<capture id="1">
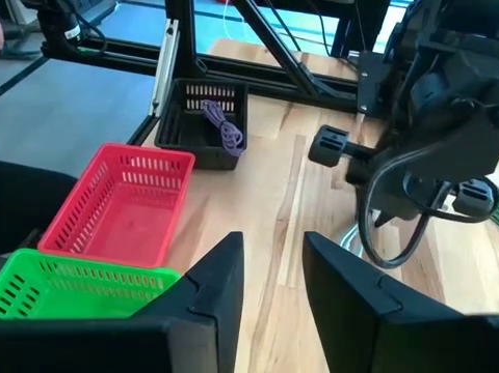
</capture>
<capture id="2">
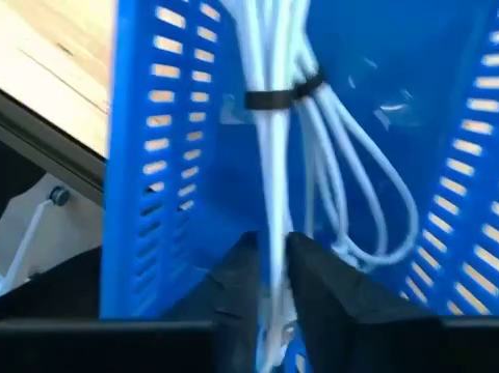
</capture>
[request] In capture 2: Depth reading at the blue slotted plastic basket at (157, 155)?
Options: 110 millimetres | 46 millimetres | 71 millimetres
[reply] 110 millimetres
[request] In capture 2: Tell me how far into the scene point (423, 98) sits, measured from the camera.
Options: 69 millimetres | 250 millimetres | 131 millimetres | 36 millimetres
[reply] 131 millimetres
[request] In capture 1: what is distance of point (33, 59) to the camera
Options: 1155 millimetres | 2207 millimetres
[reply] 2207 millimetres
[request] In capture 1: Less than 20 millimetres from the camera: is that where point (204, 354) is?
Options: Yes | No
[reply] No
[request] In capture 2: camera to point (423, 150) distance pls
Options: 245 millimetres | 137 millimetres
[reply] 137 millimetres
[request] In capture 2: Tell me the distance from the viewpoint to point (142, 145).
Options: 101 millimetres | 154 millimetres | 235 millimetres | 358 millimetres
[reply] 101 millimetres
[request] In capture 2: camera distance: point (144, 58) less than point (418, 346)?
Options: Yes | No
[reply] No
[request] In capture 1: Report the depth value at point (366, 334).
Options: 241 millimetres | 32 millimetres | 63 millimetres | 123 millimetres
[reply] 63 millimetres
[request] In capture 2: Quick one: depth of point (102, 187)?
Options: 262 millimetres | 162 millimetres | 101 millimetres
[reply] 162 millimetres
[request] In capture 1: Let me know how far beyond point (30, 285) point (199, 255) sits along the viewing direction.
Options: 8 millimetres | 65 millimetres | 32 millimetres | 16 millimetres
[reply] 65 millimetres
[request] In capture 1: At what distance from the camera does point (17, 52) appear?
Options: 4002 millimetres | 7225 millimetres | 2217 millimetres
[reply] 2217 millimetres
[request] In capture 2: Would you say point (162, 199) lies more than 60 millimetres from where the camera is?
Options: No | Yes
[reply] Yes
